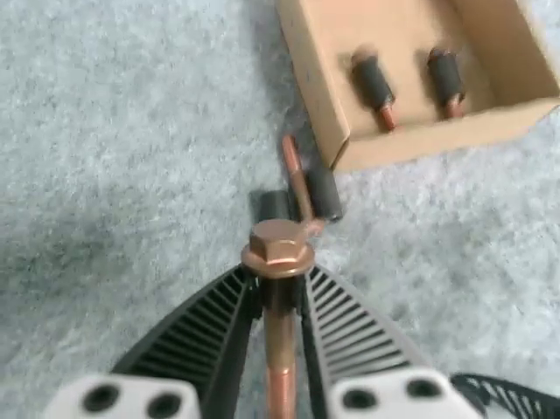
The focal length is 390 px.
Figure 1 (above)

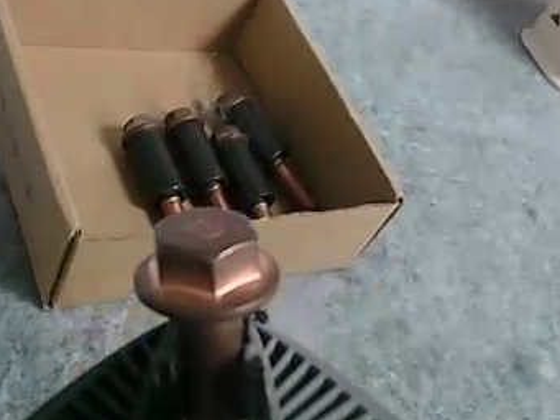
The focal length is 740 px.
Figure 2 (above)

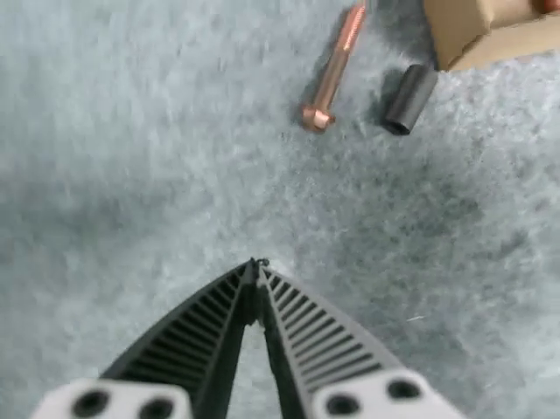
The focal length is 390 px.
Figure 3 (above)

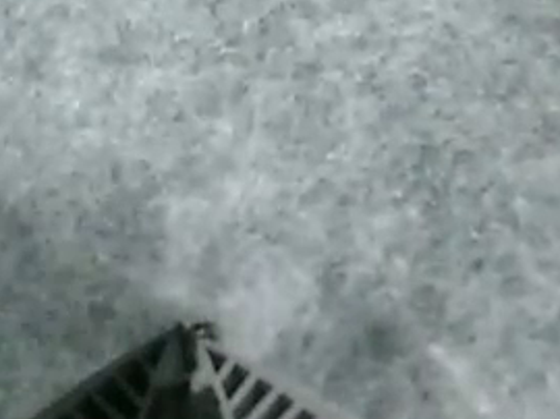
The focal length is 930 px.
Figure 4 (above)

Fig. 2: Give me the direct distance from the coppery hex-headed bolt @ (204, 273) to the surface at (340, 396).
roughly 25 millimeters
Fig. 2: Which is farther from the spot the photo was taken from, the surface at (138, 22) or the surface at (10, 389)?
the surface at (138, 22)
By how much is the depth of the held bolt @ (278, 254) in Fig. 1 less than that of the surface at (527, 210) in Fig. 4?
21 millimeters
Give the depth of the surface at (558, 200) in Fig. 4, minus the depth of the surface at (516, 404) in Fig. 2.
-213 millimeters
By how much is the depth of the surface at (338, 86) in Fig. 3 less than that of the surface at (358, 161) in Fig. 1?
37 millimeters
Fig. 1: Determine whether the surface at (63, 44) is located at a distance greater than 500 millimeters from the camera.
nope
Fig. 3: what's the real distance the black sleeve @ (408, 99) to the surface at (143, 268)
roughly 170 millimeters
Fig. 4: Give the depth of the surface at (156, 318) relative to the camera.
roughly 126 millimeters
